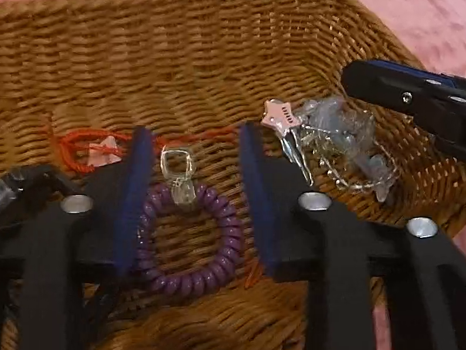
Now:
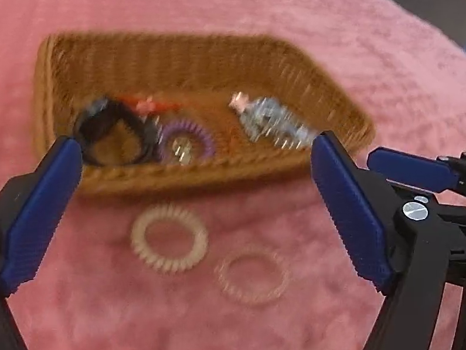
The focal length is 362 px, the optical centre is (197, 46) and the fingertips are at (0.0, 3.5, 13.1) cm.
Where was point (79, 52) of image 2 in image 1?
out of view
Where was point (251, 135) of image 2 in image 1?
[307, 182]
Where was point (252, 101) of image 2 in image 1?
[299, 109]
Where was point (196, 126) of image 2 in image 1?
[201, 188]
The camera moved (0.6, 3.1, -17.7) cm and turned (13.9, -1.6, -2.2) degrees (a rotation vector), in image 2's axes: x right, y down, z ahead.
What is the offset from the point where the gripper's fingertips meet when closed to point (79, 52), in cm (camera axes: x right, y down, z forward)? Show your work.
In image 1: out of view, so can't triangulate
Estimated depth ~ 34.3 cm
Right of the camera ~ -11.6 cm
Down from the camera ~ 0.6 cm
Offset = (right, down, depth) - fingertips = (-11.6, 0.6, 34.3) - (0.0, 3.5, 13.1) = (-11.6, -2.9, 21.2) cm
Between the fingers? no
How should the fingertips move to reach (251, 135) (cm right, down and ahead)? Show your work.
In image 1: (307, 182)
Lens distortion: significant, but it mostly cancels in the depth
Without the rotation = (307, 182) rotated by (-13.9, 1.6, 2.2) degrees = (326, 302)
Parallax in y = 302 - 135 = 167 px
Pixels from centre = 302 - 46 = 256 px
Depth = (focal length * move down - pixels from centre * move ahead) / parallax = (362 * 3.1 - 256 * (-17.7)) / 167 = (1122.2 - (-4531.2)) / 167 = 5653.4 / 167 = 33.9 cm
Right of the camera ~ 5.2 cm
Down from the camera ~ 8.5 cm
Offset = (right, down, depth) - fingertips = (5.2, 8.5, 33.9) - (0.0, 3.5, 13.1) = (5.2, 5.0, 20.8) cm
Between the fingers? no
